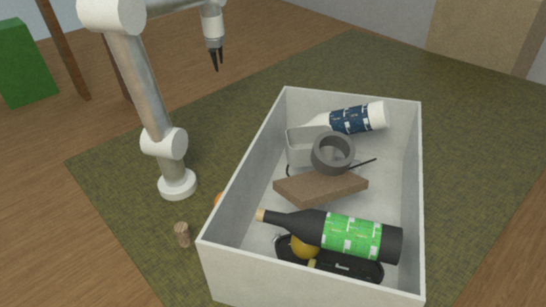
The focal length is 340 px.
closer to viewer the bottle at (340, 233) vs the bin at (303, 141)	The bottle.
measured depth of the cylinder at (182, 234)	33.6 inches.
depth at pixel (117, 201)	40.2 inches.
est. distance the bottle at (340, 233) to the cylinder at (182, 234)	15.7 inches.
